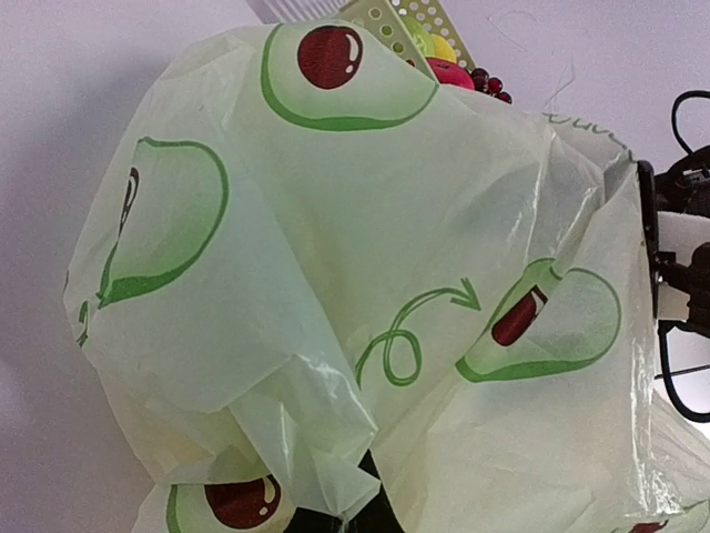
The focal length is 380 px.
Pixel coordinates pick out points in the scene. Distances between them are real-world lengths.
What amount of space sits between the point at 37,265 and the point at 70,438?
6.5cm

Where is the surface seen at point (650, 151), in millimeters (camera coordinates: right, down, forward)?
(652, -230, 596)

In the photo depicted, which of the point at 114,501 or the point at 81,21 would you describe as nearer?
the point at 114,501

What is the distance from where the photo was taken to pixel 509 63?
0.599m

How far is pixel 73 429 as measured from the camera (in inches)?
4.13

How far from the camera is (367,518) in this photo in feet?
0.198

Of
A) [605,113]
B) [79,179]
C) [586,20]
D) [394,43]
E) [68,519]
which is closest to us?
[68,519]

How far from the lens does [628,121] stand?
577mm

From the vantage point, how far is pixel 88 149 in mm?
131

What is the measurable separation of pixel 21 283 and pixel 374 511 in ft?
0.444

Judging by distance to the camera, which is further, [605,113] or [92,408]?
[605,113]

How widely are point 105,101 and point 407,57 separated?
19.7 cm

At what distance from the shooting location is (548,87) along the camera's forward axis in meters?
0.602

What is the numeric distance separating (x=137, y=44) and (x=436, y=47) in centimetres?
29.9

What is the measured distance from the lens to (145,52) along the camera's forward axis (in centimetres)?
15.9

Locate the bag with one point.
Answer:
(334, 222)

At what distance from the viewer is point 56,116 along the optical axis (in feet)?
0.393

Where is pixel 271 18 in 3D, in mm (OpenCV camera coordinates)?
(-56, -186, 246)
